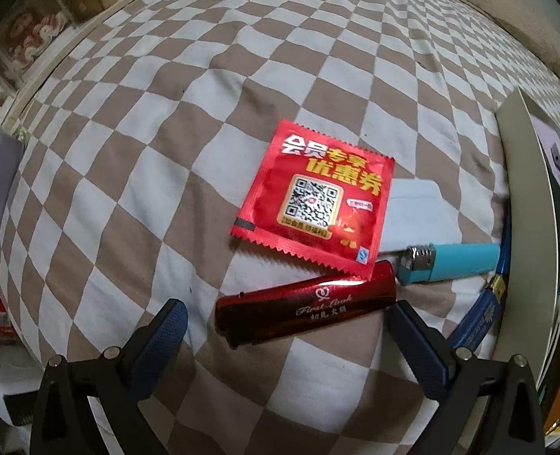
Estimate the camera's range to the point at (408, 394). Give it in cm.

About 8.5 cm

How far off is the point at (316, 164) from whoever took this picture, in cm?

About 11.0 cm

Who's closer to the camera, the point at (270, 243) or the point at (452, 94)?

The point at (270, 243)

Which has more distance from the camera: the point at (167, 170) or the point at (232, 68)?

The point at (232, 68)

